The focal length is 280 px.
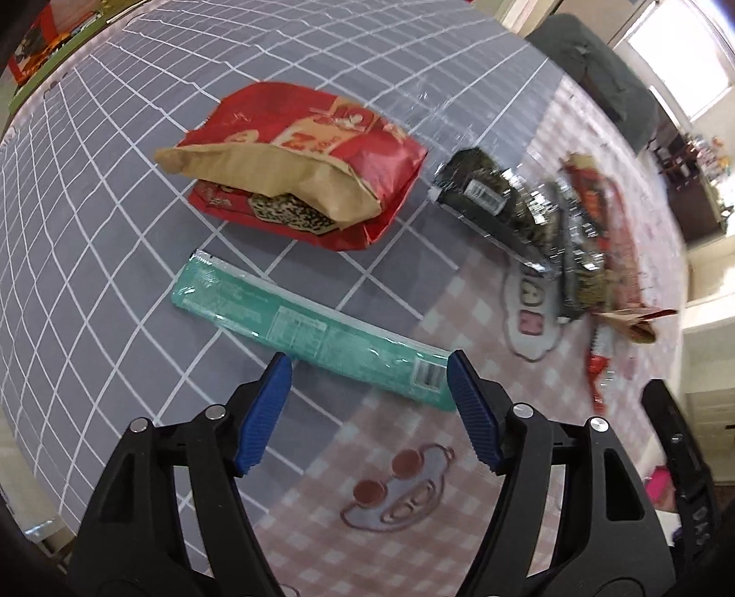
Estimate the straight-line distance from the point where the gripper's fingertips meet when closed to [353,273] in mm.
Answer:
42

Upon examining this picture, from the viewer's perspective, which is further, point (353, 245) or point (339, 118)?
point (339, 118)

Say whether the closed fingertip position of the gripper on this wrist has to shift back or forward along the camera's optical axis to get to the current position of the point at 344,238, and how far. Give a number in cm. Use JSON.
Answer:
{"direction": "back", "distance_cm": 4.0}

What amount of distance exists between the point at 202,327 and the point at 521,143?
0.263 meters

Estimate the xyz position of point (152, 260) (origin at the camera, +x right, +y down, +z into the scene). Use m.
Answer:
(-0.119, -0.013, 0.123)

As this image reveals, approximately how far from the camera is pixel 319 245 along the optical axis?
0.095 meters

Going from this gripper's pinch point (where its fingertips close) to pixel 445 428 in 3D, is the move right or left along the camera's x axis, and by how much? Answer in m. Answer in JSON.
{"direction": "right", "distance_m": 0.041}

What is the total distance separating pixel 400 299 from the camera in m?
0.144

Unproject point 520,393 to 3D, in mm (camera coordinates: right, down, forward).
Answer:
(92, 67, 146)

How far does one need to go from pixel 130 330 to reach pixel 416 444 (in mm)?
165

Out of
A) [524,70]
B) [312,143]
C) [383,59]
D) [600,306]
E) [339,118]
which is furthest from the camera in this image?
[524,70]

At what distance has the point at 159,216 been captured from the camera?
0.421 ft

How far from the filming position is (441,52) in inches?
8.29

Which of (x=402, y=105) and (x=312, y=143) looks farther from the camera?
(x=402, y=105)

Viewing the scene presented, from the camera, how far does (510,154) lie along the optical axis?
188 millimetres

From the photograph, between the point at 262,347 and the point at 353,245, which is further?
the point at 262,347

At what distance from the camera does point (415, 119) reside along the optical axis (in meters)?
0.176

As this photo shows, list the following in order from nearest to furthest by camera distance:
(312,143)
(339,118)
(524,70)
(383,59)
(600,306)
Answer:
(312,143) < (339,118) < (600,306) < (383,59) < (524,70)

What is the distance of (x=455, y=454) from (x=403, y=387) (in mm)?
54

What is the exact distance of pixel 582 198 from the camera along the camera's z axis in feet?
0.606

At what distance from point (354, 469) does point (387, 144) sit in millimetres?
154

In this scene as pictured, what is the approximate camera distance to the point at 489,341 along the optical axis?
149 millimetres

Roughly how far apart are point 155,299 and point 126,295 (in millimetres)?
23

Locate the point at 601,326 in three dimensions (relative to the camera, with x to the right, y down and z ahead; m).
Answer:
(0.169, 0.032, 0.155)

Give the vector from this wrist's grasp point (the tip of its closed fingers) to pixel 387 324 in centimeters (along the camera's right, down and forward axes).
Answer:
(0.9, -1.5, 0.9)

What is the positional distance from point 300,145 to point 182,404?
131mm

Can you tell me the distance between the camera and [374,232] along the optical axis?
9.4 centimetres
